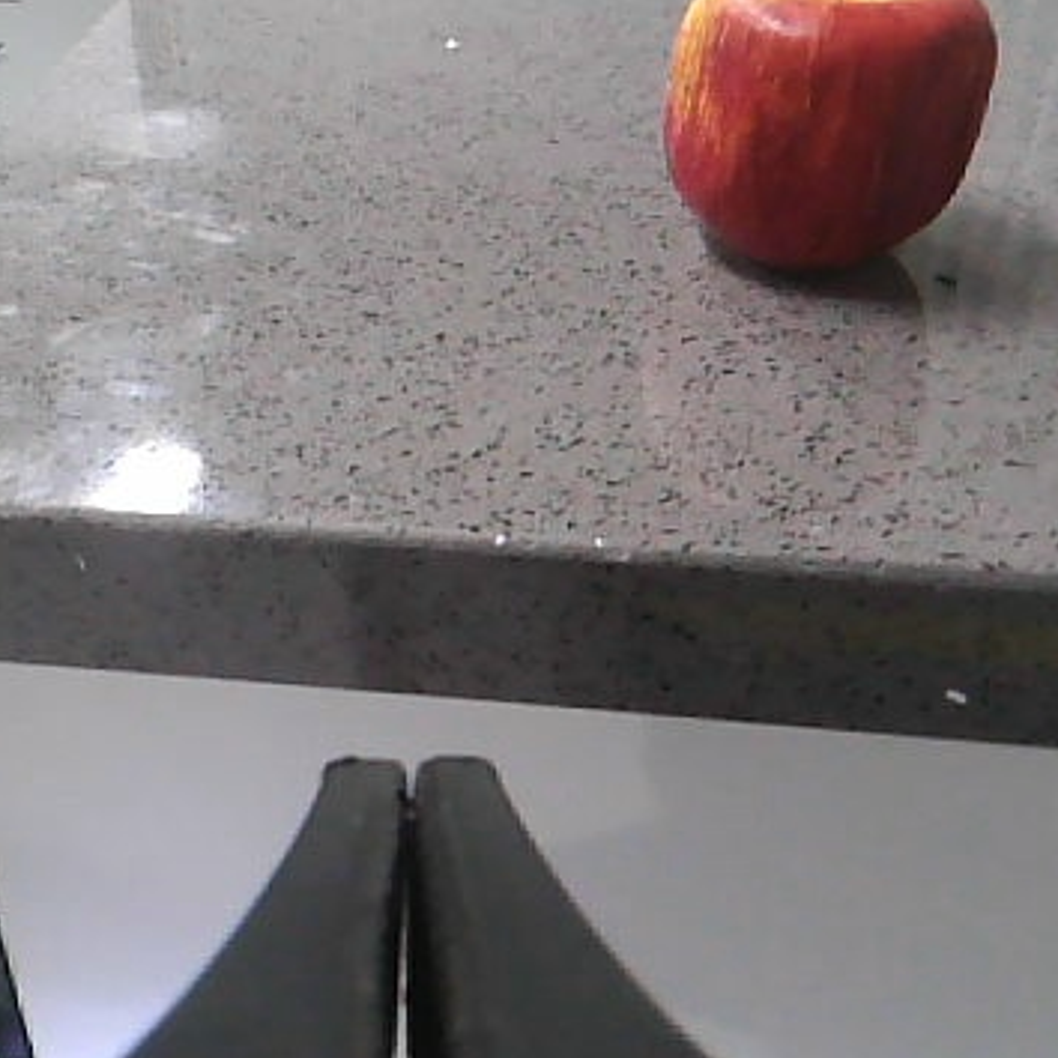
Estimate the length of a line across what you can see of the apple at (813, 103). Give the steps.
Real span ~ 6.9 cm
Edges: (670, 68), (975, 144)
Apparent span = sqrt((975 - 670)**2 + (144 - 68)**2) = 314 px
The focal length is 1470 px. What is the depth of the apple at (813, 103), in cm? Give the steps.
Depth = focal length * real span / apparent span = 1470 * 6.9 / 314 = 32.3 cm
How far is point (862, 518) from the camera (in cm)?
26.6
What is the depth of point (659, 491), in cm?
27.4
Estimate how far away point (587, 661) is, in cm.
27.3
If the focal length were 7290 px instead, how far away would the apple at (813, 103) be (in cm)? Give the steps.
Depth = focal length * real span / apparent span = 7290 * 6.9 / 314 = 160.2 cm
